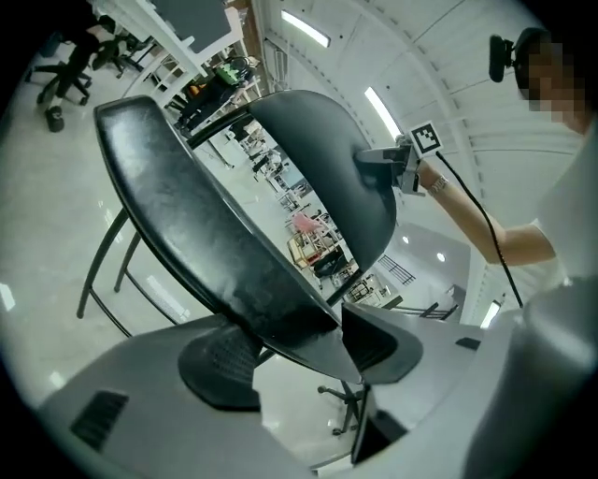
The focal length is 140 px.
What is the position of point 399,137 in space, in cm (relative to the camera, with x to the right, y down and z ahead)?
(22.6, -22.9, 24.3)

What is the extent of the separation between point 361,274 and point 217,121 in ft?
1.476

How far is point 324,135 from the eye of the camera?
0.247m

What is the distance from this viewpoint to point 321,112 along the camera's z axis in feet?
0.751

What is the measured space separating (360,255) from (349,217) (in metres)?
0.100

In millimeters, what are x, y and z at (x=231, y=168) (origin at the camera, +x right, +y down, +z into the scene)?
(-1450, -1450, 2614)

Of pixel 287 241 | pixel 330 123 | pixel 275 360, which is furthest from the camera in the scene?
pixel 287 241

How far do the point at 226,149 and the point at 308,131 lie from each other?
2.973m

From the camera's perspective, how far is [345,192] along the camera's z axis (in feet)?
0.954

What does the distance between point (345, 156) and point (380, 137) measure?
325.9 cm

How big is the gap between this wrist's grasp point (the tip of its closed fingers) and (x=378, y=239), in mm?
299

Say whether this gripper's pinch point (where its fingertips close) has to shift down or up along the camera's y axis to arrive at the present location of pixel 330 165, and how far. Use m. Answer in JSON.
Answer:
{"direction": "up", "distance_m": 0.204}

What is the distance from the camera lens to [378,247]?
33.8 cm

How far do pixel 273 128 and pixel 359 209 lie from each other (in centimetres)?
24.7

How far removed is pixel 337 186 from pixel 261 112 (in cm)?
21.3

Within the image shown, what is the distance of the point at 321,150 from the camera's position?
0.842ft

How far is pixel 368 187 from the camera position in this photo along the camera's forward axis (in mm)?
296

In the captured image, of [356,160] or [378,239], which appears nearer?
[356,160]

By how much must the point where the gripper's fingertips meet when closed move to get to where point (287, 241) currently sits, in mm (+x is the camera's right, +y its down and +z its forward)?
(-302, 32, 3017)

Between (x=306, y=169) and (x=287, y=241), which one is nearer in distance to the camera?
(x=306, y=169)

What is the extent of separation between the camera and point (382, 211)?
0.318m

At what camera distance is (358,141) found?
264mm

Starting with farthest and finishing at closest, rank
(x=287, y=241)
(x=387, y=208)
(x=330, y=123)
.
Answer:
(x=287, y=241) > (x=387, y=208) > (x=330, y=123)

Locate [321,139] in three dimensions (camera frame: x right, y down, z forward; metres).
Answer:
(0.043, -0.198, 0.249)

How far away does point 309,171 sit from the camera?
0.879 ft

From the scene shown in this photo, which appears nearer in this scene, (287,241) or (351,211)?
(351,211)

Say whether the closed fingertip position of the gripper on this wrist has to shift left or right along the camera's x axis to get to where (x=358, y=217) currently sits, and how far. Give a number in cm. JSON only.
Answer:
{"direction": "right", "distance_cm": 12.5}
